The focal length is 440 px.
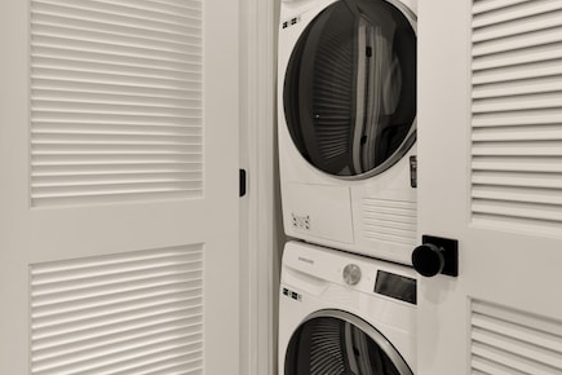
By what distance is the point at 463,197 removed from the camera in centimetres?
82

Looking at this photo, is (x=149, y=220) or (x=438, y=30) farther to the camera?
(x=149, y=220)

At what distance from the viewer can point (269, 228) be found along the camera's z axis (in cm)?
150

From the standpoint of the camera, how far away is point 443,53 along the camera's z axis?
836 millimetres

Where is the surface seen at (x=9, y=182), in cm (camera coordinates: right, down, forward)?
(-62, -1, 105)

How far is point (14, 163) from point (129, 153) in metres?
0.26

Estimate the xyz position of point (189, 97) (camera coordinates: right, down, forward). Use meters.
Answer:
(-0.26, -0.26, 1.28)

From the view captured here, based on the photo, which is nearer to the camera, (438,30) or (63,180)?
(438,30)

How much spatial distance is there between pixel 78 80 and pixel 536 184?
105 cm

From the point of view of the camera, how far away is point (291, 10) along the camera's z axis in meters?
1.34

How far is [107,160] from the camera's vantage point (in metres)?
1.18

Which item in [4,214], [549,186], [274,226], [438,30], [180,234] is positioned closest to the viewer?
[549,186]

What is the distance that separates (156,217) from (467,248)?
2.66 feet

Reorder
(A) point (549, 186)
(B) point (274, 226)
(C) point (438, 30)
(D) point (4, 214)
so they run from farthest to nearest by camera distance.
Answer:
1. (B) point (274, 226)
2. (D) point (4, 214)
3. (C) point (438, 30)
4. (A) point (549, 186)

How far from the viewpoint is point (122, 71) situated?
3.87 feet

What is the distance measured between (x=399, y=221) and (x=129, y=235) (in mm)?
704

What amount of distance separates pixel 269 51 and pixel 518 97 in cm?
89

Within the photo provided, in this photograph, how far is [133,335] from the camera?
1.24 metres

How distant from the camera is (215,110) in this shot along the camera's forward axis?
51.7 inches

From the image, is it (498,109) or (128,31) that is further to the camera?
(128,31)

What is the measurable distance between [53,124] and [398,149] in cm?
84

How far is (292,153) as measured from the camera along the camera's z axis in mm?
1359

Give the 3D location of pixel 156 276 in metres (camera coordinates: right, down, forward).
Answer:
(-0.34, 0.24, 1.26)
